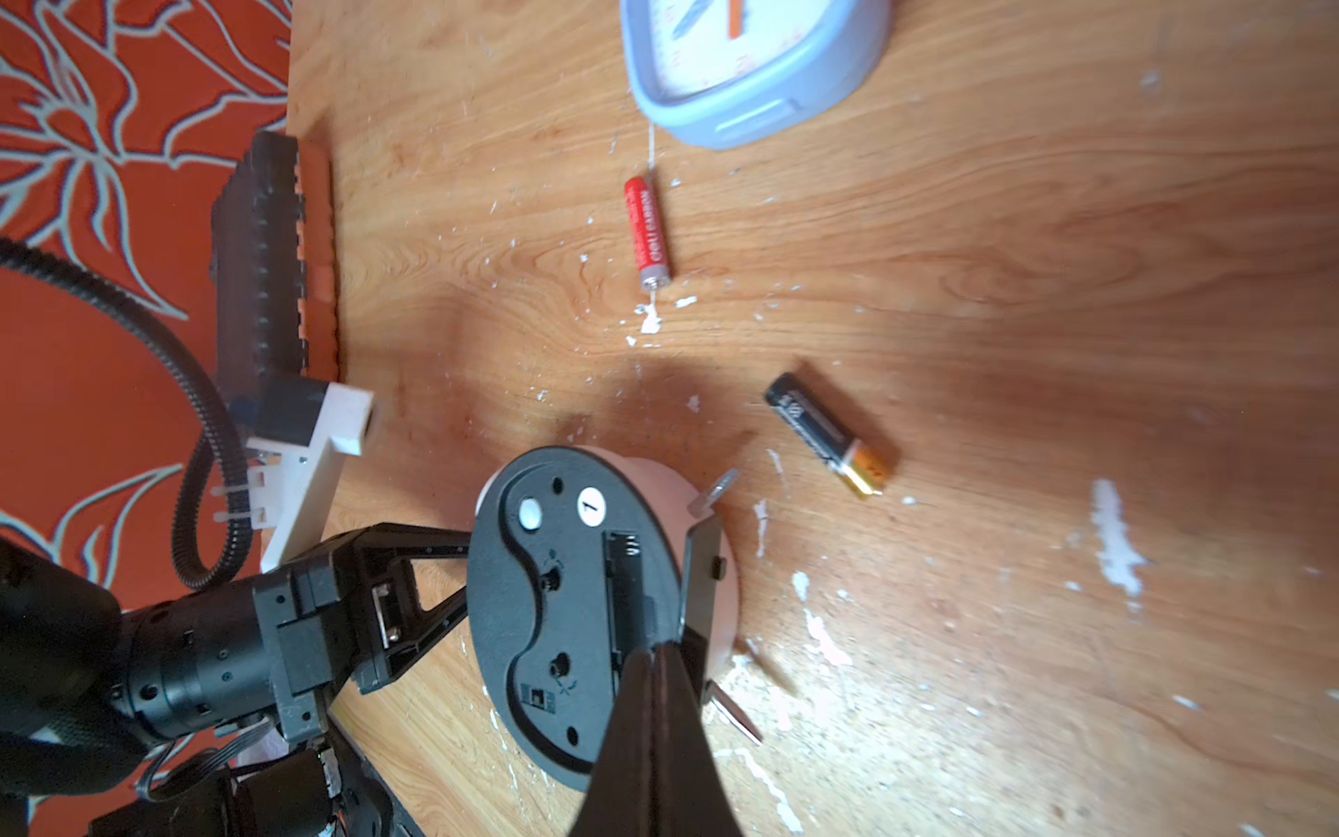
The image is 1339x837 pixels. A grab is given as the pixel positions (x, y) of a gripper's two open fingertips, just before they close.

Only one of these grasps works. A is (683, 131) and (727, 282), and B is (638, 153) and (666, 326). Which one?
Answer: B

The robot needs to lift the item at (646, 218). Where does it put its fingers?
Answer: [[629, 252], [685, 218]]

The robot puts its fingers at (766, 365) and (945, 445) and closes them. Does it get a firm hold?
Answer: No

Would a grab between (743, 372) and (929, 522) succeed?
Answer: Yes

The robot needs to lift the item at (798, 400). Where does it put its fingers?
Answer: [[797, 470], [865, 393]]

